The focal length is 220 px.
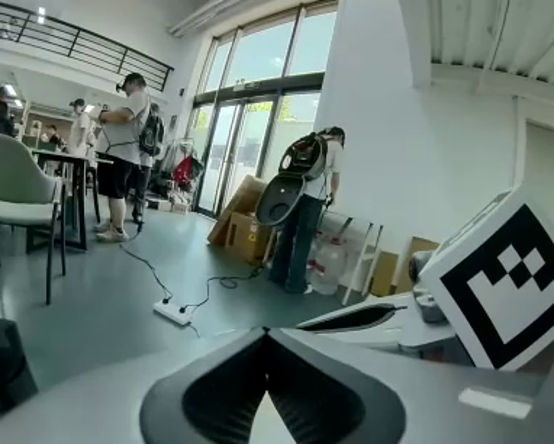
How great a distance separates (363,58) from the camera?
7.640 feet

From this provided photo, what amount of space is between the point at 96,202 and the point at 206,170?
2.470 meters

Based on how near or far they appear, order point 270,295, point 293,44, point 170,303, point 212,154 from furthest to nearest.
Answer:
1. point 212,154
2. point 293,44
3. point 270,295
4. point 170,303

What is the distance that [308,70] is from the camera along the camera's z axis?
309.1 centimetres

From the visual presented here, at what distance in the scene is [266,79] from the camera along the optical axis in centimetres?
356.5

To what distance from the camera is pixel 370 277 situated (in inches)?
86.95

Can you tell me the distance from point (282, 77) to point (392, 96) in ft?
6.329

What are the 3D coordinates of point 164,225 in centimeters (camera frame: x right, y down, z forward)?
(-159.1, 5.2, 287.5)

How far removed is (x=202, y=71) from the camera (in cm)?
461.7

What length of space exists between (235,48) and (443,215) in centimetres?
506.6

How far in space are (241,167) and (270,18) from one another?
329.3 cm

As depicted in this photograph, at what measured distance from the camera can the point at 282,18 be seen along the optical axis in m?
3.385

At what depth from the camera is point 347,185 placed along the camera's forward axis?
2483 mm

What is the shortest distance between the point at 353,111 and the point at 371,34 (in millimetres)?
1191

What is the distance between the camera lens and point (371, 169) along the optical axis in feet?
7.643

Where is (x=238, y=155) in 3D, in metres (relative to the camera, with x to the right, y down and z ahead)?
(-0.699, -1.215, 3.870)

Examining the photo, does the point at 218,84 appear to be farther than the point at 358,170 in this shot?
Yes

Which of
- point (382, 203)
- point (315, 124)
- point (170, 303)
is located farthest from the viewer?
point (315, 124)

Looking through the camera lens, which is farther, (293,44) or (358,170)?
(293,44)

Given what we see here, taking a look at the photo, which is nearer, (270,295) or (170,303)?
(170,303)

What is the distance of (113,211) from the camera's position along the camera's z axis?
5.861 feet

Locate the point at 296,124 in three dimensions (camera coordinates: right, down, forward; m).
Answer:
(0.310, -1.509, 3.199)

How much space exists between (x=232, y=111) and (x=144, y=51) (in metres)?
3.329
